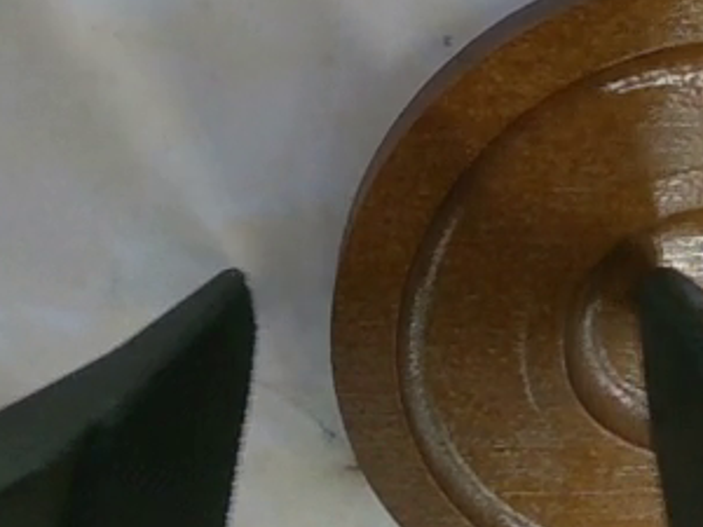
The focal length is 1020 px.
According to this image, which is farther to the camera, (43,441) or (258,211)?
(258,211)

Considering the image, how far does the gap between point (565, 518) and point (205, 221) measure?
0.072 metres

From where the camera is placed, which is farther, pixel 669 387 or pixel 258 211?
pixel 258 211

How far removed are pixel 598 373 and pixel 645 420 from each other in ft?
0.037

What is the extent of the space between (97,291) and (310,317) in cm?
3.2

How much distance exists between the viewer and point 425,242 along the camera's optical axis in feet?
0.466

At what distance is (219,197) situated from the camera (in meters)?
0.149

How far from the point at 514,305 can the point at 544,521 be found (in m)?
0.037

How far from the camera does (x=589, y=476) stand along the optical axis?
6.15 inches

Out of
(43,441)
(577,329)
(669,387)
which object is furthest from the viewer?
(577,329)

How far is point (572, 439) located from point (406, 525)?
29 mm

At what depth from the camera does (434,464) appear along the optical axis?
157 mm

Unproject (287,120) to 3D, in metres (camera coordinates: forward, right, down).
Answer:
(0.144, -0.009, -0.020)

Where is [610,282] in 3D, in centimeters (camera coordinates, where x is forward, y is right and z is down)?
(14.4, 3.7, 0.3)

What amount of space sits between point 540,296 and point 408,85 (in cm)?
3.6

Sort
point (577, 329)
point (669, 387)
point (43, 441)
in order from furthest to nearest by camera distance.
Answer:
1. point (577, 329)
2. point (669, 387)
3. point (43, 441)

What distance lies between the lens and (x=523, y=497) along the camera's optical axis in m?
0.158

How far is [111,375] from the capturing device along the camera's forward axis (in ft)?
0.346

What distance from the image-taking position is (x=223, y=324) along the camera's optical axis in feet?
0.423

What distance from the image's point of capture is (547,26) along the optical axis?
12.9 cm

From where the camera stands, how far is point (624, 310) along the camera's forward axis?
0.478 feet

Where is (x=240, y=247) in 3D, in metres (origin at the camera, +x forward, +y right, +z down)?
(0.153, -0.016, -0.003)
